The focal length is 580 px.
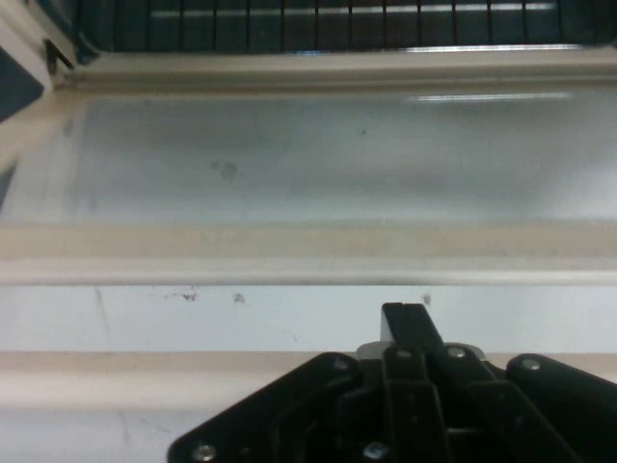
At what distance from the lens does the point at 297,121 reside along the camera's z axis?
42.2 cm

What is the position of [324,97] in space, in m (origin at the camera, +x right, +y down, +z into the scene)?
(0.011, -0.096, 0.423)

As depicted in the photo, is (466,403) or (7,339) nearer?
(466,403)

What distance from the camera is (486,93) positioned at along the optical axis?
0.414 metres

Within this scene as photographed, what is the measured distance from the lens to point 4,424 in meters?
0.397

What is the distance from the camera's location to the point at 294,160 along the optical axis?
41.6cm

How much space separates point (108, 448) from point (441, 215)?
0.272 m

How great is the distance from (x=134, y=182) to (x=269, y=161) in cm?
9.8

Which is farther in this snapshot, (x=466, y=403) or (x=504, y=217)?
(x=504, y=217)

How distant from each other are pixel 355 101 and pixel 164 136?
0.462 ft

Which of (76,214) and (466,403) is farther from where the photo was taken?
(76,214)

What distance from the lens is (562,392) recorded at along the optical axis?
0.409 ft

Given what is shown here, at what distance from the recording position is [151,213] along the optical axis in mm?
414

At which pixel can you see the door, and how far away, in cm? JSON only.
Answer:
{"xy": [309, 159], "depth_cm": 41.5}

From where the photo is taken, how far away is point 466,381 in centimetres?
12.2

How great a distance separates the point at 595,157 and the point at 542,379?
322 millimetres

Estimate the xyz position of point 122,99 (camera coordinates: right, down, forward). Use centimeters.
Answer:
(-13.5, -9.5, 42.7)

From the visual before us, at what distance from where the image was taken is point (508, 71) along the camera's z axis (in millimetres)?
400

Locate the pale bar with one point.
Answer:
(192, 370)
